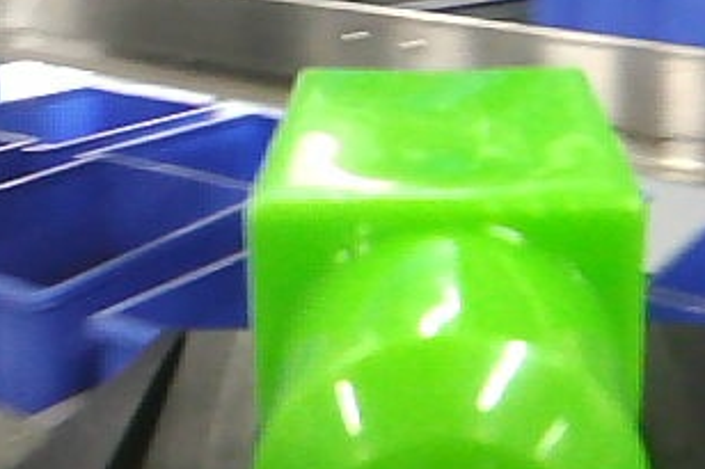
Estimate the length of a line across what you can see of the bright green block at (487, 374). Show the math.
True span ≈ 3.2 cm
Edge pixels: (257, 374), (644, 374)
Span in the image = 644 − 257 = 387 px
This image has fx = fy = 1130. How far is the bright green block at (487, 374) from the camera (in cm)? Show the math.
Depth = focal length × true span / span in the image = 1130 × 3.2 / 387 = 9.3 cm
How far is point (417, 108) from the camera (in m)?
0.111
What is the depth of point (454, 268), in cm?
8.7
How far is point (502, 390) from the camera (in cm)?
8.0
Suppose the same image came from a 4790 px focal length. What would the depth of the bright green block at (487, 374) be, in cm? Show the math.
Depth = focal length × true span / span in the image = 4790 × 3.2 / 387 = 39.6 cm
